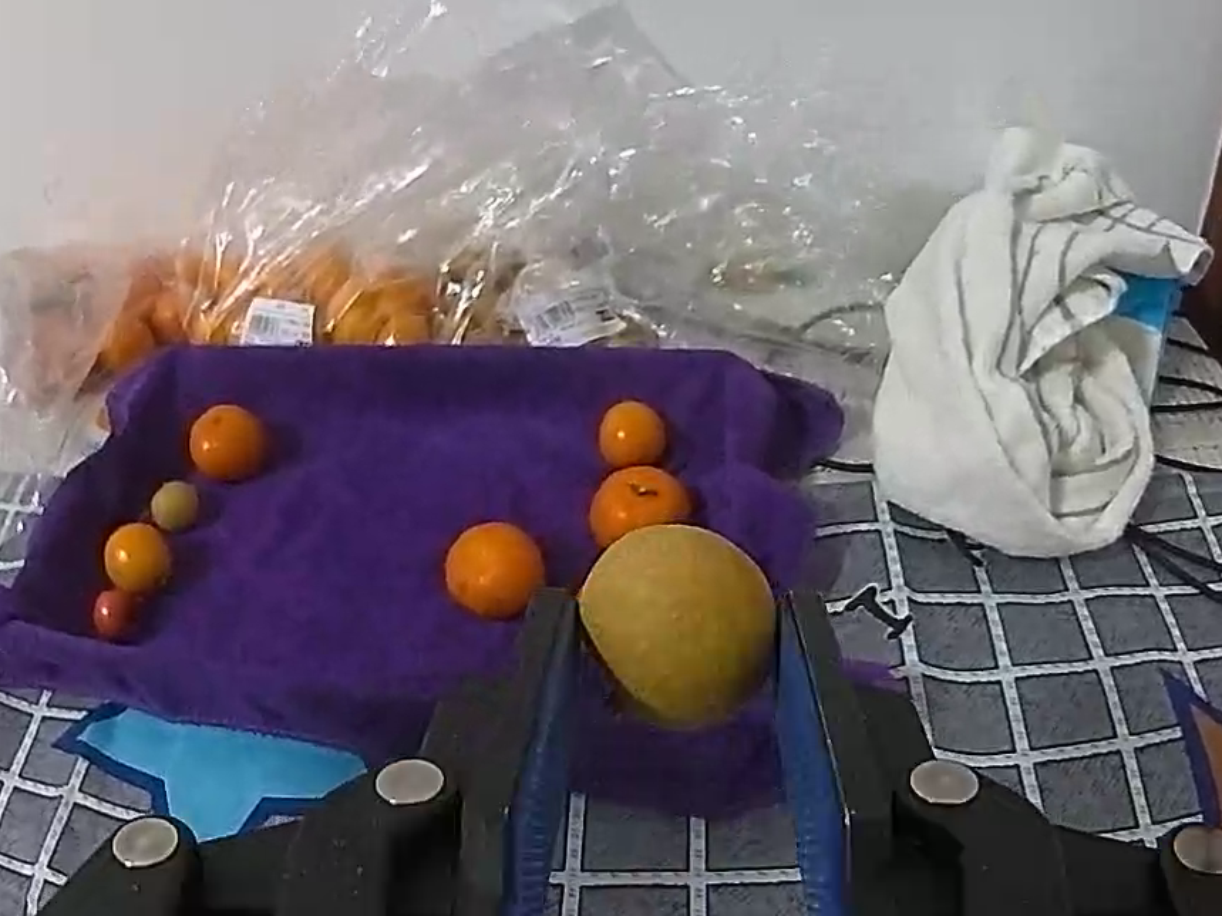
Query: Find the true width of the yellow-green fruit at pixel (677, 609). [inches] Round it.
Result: That'd be about 1 inch.
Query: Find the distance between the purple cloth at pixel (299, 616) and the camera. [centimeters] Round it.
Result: I'd say 35 centimeters.
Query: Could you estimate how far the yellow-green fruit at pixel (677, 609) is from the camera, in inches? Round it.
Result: Roughly 4 inches from the viewpoint.
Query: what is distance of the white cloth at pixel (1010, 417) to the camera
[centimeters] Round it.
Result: 34 centimeters from the camera.
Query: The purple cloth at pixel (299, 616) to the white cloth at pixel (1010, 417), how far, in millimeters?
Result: ~313 millimeters
